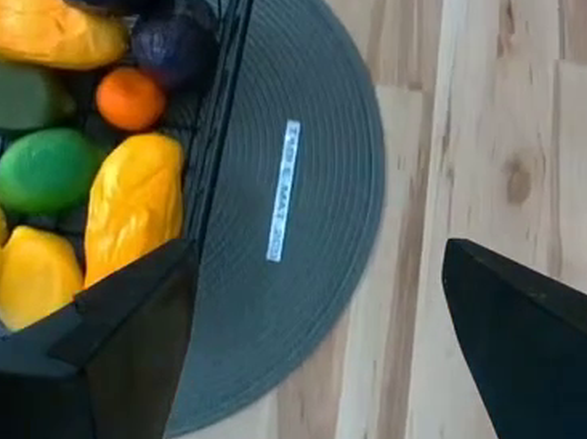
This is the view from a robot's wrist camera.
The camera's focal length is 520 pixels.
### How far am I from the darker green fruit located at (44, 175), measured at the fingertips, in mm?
about 249 millimeters

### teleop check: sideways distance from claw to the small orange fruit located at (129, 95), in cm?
left: 11.0 centimeters

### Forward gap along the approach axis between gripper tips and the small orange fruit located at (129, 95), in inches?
about 9.2 inches

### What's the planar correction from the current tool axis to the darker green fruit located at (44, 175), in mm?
left: 153 millimeters / down: 51 millimeters

